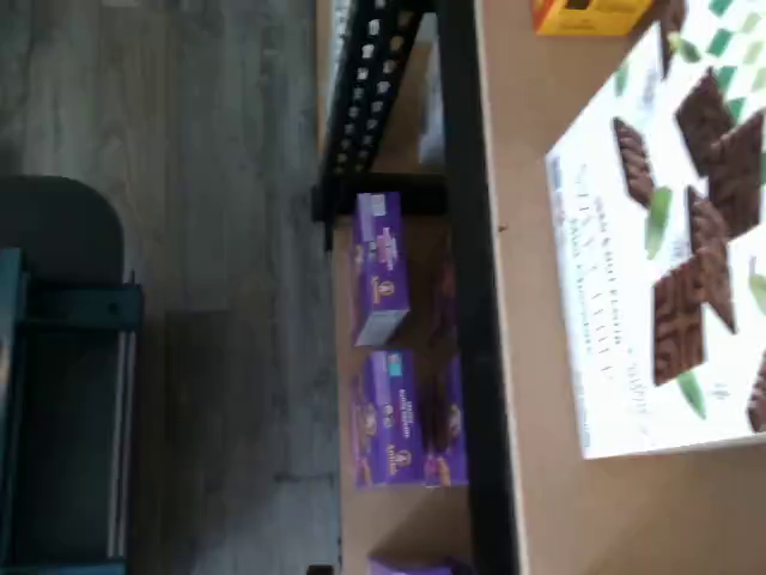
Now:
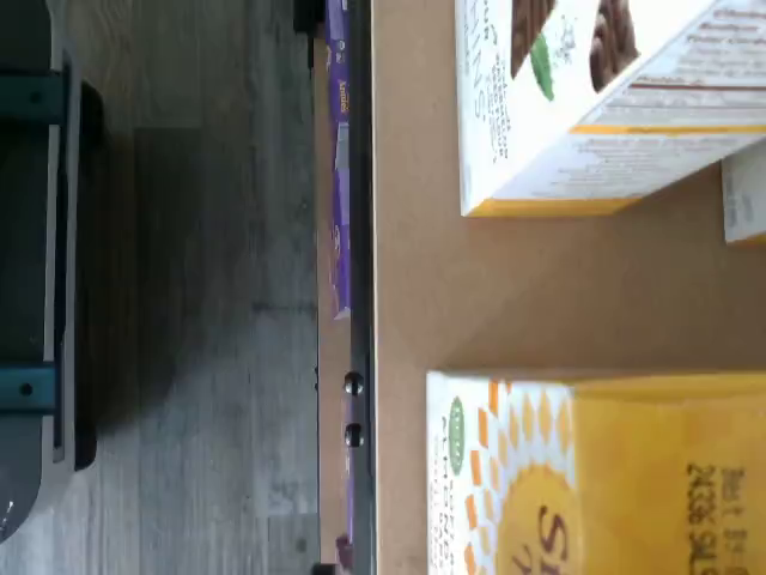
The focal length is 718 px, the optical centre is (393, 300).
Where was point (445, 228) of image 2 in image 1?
[571, 470]
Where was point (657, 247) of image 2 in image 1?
[734, 477]
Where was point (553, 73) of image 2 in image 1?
[705, 402]
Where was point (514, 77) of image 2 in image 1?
[656, 386]
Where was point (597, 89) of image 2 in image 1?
[756, 432]
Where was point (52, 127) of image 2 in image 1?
[123, 330]
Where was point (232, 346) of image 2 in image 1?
[255, 519]
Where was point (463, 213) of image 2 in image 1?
[586, 457]
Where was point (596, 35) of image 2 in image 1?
[752, 399]
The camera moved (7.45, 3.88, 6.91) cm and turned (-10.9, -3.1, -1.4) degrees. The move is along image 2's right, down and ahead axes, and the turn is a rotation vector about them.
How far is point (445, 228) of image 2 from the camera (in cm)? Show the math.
Match in image 1: (571, 470)
Lens distortion: small
Without the rotation = (571, 470) rotated by (10.9, 3.1, 1.4) degrees = (605, 336)
Shift in x = 605 - 445 = 160 px
Pixels from centre = 605 - 393 = 212 px
Depth = (focal length * move right - pixels from centre * move ahead) / shift = (718 * 7.45 - 212 * 6.91) / 160 = (5349.1 - 1464.92) / 160 = 3884.18 / 160 = 24.3 cm
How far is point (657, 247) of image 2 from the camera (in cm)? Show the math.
Match in image 1: (734, 477)
Lens distortion: small
Without the rotation = (734, 477) rotated by (10.9, 3.1, 1.4) degrees = (769, 348)
Shift in x = 769 - 657 = 112 px
Pixels from centre = 769 - 393 = 376 px
Depth = (focal length * move right - pixels from centre * move ahead) / shift = (718 * 7.45 - 376 * 6.91) / 112 = (5349.1 - 2598.16) / 112 = 2750.94 / 112 = 24.6 cm
